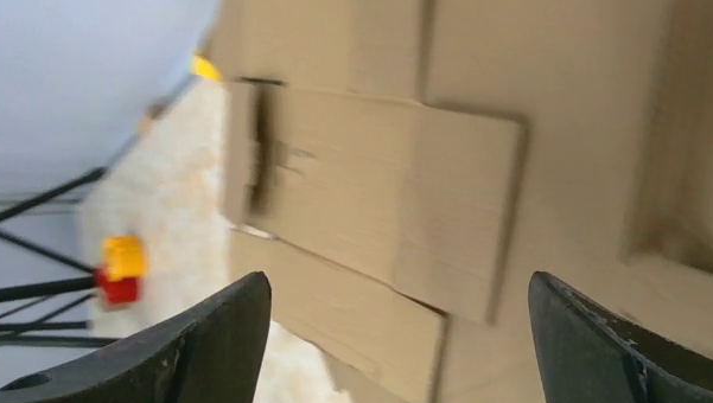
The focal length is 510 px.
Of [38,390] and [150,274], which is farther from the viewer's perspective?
[150,274]

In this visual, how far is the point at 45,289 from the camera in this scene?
27.13 inches

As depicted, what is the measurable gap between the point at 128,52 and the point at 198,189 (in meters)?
0.15

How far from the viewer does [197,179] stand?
53.3cm

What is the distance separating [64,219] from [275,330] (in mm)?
589

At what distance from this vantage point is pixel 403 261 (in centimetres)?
27.4

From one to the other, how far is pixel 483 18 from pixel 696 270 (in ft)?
0.45

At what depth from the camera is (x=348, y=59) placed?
0.950ft

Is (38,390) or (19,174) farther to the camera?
(19,174)

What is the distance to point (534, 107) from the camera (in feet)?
0.70

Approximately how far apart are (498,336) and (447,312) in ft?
0.10

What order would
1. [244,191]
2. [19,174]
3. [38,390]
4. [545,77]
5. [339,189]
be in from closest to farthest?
[38,390] < [545,77] < [339,189] < [244,191] < [19,174]

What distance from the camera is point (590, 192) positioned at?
0.20 m

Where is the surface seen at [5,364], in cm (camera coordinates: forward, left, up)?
(79.0, 50.4, -23.6)

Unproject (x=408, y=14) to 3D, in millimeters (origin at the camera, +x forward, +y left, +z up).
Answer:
(254, -26, 92)

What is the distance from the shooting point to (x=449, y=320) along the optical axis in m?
0.26

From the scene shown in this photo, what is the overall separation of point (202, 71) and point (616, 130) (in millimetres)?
391

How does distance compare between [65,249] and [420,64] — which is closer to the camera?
[420,64]

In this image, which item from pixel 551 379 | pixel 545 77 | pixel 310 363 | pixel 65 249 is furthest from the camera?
pixel 65 249

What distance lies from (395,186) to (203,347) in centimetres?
18.4

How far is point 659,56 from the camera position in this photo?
0.17 meters

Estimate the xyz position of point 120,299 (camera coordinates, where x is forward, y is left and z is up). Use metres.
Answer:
(0.655, 0.285, -0.120)

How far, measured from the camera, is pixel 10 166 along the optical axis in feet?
2.42
